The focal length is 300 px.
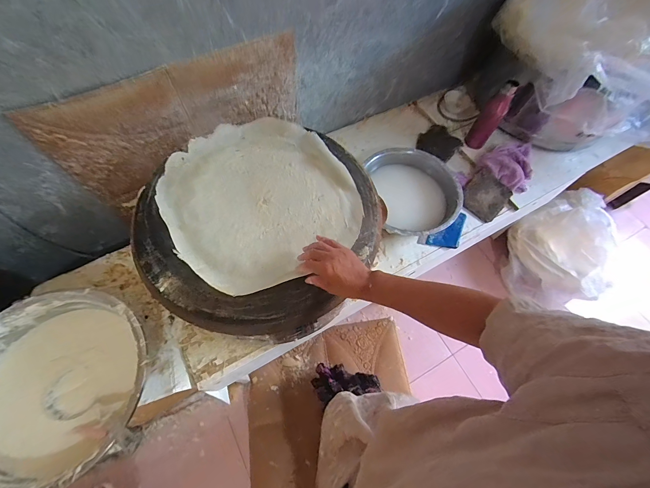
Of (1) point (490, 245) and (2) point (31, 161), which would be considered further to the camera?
(1) point (490, 245)

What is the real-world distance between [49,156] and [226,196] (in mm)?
491

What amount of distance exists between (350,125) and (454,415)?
113.6 cm

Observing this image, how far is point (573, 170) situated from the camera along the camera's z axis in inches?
43.30

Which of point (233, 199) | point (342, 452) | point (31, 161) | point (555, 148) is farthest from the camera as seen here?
point (555, 148)

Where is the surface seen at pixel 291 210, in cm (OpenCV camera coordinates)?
(-7.5, -7.6, 67.1)

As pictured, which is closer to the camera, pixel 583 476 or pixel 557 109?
pixel 583 476

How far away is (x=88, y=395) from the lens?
69.8 cm

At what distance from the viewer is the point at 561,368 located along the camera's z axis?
8.77 inches

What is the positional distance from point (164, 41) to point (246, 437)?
1.35 metres

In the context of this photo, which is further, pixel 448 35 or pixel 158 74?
pixel 448 35

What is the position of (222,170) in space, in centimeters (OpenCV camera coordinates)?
(-24.7, -17.6, 71.2)

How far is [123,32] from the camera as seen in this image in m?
0.61

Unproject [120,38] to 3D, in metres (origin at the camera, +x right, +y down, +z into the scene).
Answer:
(-0.426, -0.429, 0.618)

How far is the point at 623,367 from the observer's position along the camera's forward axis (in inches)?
7.55

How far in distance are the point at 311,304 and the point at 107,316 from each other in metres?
0.63

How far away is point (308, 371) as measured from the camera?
1303mm

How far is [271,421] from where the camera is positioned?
1.23 meters

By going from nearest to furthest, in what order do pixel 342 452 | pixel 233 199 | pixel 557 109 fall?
pixel 342 452, pixel 233 199, pixel 557 109

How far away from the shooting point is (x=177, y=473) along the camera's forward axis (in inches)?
45.25

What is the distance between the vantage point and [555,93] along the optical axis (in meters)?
0.87

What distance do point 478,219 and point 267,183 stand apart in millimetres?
742

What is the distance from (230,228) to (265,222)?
0.08 meters
